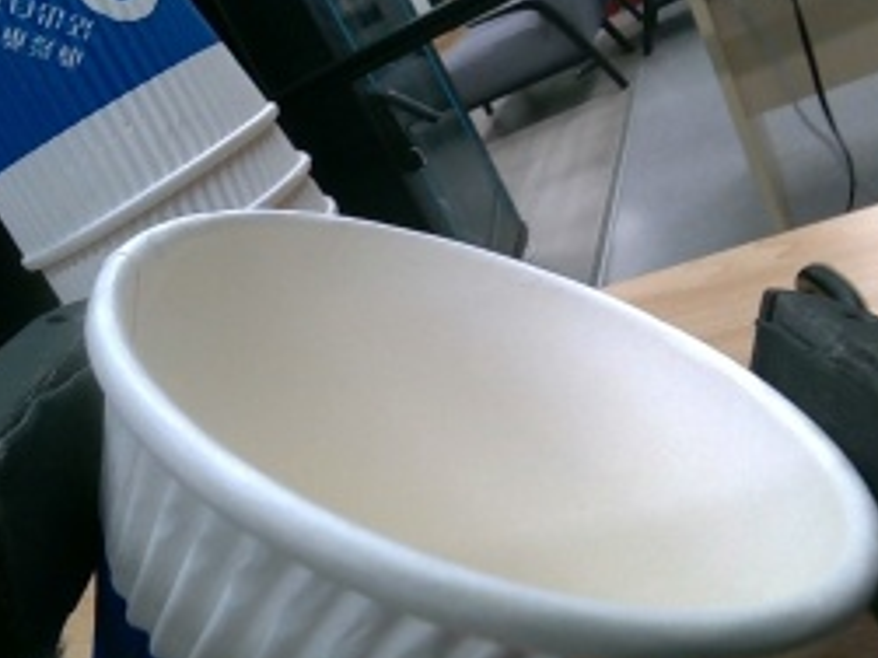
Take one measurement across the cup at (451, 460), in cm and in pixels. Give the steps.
Real size ≈ 6.9 cm
Edges: (103, 460), (844, 460)
Apparent size = 844 - 103 = 741 px
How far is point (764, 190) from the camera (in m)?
1.519
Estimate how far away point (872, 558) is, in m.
0.062
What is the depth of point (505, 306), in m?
0.099
